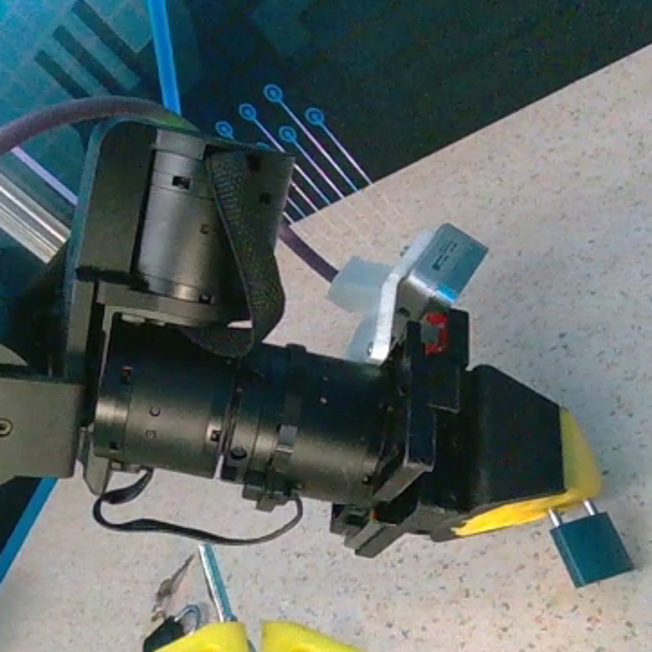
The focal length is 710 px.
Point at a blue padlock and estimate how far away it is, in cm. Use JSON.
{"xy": [591, 544], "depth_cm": 27.4}
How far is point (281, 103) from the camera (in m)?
0.64
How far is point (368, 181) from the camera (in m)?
0.68
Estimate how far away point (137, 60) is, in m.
0.67
